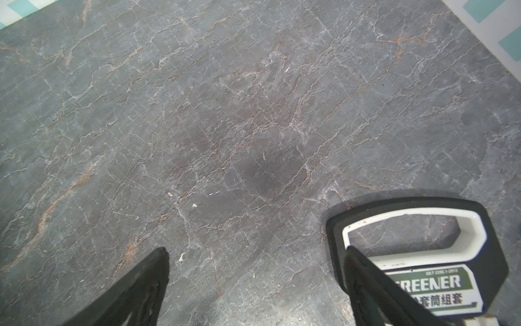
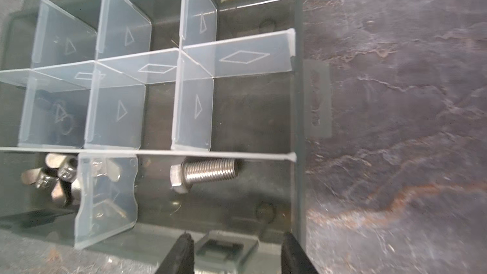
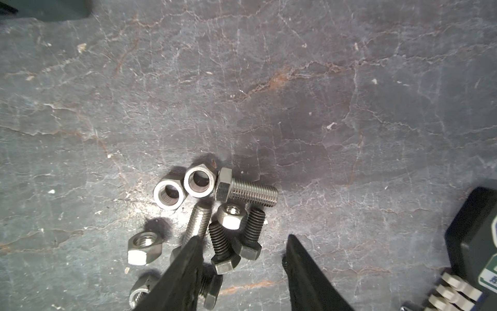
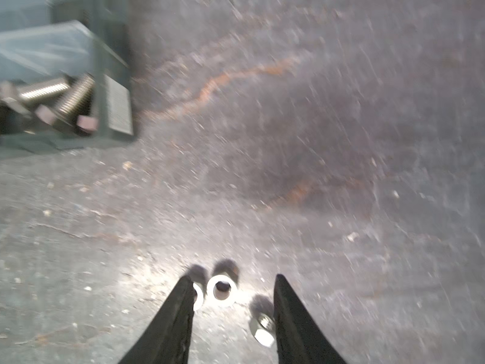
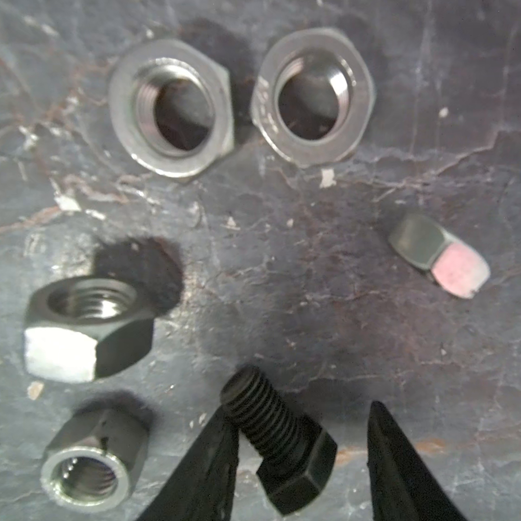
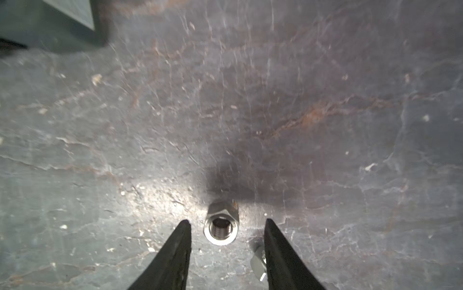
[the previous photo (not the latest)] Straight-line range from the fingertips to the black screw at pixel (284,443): 0.5 inches.
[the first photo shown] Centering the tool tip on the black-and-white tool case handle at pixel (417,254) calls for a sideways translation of 5.4 inches to the right.
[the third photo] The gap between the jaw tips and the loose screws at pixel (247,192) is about 1.7 inches.
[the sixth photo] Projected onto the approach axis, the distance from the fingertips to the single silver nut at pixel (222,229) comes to 0.7 inches.
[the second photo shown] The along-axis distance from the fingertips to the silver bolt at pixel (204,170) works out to 2.8 inches.
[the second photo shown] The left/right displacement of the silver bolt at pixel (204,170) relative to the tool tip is 0.9 inches to the left.
